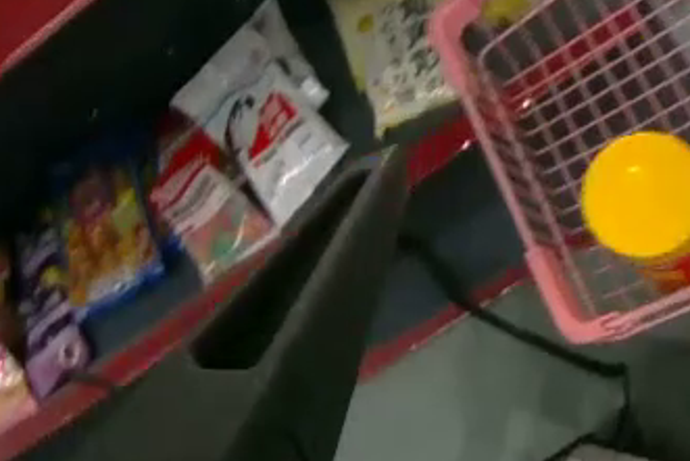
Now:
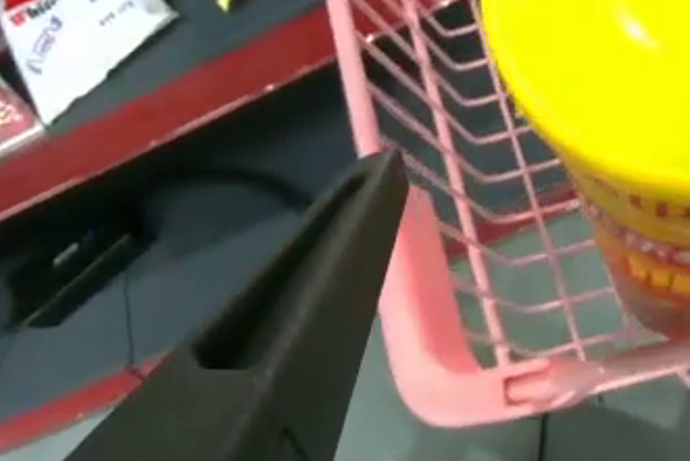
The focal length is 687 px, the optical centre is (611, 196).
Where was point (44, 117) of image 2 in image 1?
[279, 223]
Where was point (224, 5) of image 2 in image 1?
[380, 136]
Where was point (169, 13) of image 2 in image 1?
[346, 144]
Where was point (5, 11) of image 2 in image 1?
[249, 161]
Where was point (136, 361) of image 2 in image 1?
hidden
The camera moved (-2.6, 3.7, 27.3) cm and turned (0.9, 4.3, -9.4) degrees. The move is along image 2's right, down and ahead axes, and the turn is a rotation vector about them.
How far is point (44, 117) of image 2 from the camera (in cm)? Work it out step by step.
In image 1: (279, 223)
Lens distortion: small
Corrected for the turn = (279, 223) rotated by (-0.9, -4.3, 9.4) degrees = (212, 174)
Parallax in x = 212 - 44 = 168 px
Pixels from centre = 212 - 611 = -399 px
Depth = (focal length * move right - pixels from centre * move ahead) / parallax = (687 * (-2.6) - (-399) * 27.3) / 168 = (-1786.2 - (-10892.7)) / 168 = 9106.5 / 168 = 54.2 cm
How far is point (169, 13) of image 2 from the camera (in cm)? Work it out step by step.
In image 1: (346, 144)
Lens distortion: small
Corrected for the turn = (346, 144) rotated by (-0.9, -4.3, 9.4) degrees = (297, 105)
Parallax in x = 297 - 169 = 128 px
Pixels from centre = 297 - 611 = -314 px
Depth = (focal length * move right - pixels from centre * move ahead) / parallax = (687 * (-2.6) - (-314) * 27.3) / 128 = (-1786.2 - (-8572.2)) / 128 = 6786 / 128 = 53.0 cm
